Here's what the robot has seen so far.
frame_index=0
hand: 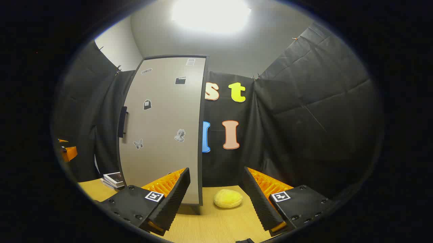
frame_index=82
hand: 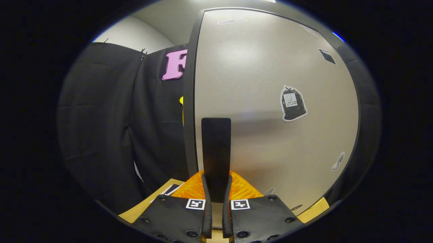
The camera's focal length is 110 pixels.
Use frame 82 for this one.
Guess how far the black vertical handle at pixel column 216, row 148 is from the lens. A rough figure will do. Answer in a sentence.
The camera depth at the black vertical handle at pixel column 216, row 148 is 5 inches.
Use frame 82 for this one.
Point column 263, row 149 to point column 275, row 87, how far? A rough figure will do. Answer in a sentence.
The direct distance between point column 263, row 149 and point column 275, row 87 works out to 4 inches.
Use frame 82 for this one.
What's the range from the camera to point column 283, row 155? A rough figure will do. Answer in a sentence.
Along the camera's viewing axis, point column 283, row 155 is 5 inches out.
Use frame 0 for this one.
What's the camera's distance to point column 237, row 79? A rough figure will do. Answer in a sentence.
The camera is separated from point column 237, row 79 by 46 inches.
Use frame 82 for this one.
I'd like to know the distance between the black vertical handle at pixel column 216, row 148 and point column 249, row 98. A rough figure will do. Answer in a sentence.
The vector from the black vertical handle at pixel column 216, row 148 to point column 249, row 98 has a length of 3 inches.
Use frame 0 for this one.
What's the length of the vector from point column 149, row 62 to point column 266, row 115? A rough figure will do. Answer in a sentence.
In the real scene, point column 149, row 62 and point column 266, row 115 are separated by 40 inches, point to point.
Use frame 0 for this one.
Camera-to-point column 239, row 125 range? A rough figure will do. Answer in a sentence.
The camera's distance to point column 239, row 125 comes out to 41 inches.
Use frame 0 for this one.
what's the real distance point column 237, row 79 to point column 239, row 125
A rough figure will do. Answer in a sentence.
The distance separating point column 237, row 79 and point column 239, row 125 is roughly 25 inches.
